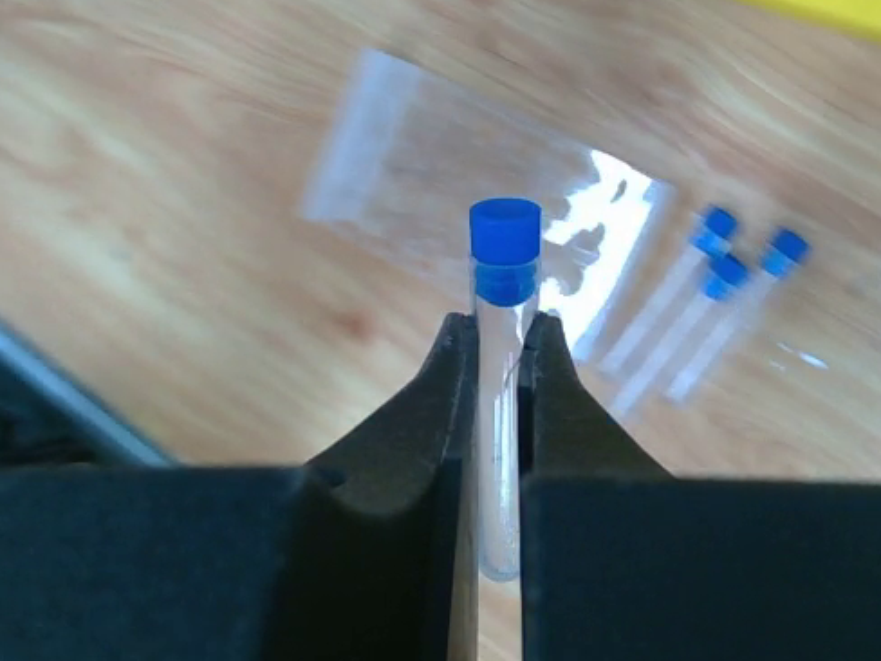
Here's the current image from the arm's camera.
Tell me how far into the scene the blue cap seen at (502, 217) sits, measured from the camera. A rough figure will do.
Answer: I'd estimate 5 inches.
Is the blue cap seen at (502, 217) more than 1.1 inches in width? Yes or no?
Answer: No.
